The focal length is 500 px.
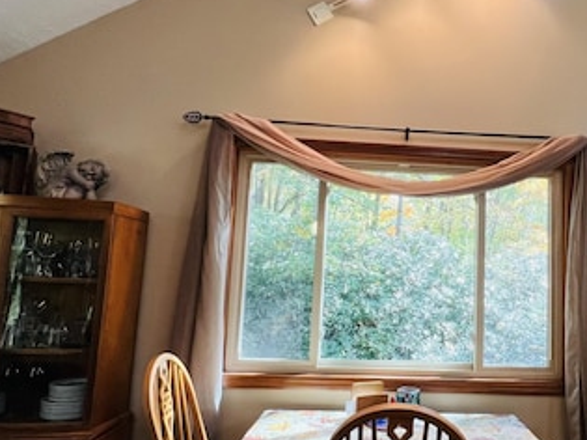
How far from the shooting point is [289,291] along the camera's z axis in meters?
2.58

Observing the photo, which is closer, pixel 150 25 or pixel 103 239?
pixel 103 239

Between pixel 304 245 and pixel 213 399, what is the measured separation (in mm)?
817

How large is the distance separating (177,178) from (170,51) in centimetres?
65

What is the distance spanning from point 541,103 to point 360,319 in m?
1.46

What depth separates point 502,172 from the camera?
2.26m

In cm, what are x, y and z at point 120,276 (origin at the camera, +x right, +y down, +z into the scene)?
(-71, 25, 241)

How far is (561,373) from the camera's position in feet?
7.40

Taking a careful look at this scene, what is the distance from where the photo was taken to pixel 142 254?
103 inches

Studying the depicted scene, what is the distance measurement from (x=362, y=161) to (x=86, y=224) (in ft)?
4.12

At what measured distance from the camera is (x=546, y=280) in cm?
237

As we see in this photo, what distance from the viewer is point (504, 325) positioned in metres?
2.38

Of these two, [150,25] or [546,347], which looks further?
[150,25]

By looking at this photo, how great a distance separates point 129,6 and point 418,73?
4.90 feet

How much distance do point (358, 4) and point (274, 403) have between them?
2052 mm

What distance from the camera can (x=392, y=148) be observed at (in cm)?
251

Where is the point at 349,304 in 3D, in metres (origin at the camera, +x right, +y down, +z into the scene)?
(0.30, 0.42, 2.53)

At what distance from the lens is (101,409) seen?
232 cm

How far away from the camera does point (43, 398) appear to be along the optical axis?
2396mm

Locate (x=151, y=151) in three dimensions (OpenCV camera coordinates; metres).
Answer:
(-0.65, -0.33, 2.71)
